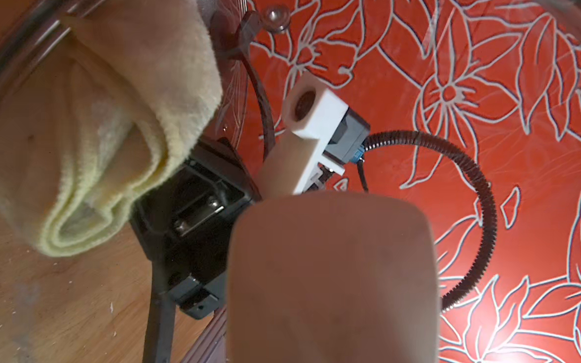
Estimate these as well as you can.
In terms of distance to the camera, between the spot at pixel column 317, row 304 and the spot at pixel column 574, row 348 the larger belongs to the spot at pixel column 574, row 348.
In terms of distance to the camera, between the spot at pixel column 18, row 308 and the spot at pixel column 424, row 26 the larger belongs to the spot at pixel column 424, row 26.
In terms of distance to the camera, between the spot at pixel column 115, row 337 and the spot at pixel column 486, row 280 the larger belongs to the spot at pixel column 486, row 280.
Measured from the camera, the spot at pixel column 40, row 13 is 125 mm away.
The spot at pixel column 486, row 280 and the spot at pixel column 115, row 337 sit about 679 mm from each other.
